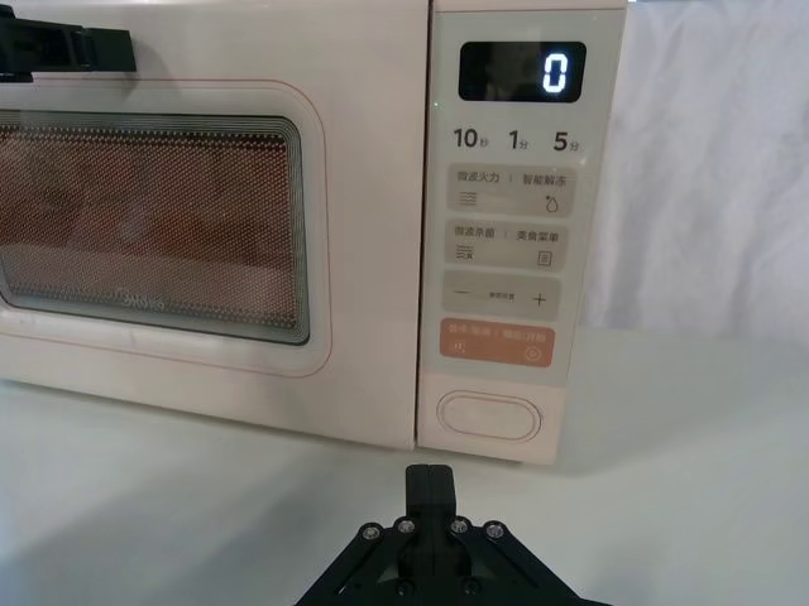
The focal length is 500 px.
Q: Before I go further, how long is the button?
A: 2.3 inches.
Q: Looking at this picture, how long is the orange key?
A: 2.3 inches.
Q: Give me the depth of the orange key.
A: 10.3 inches.
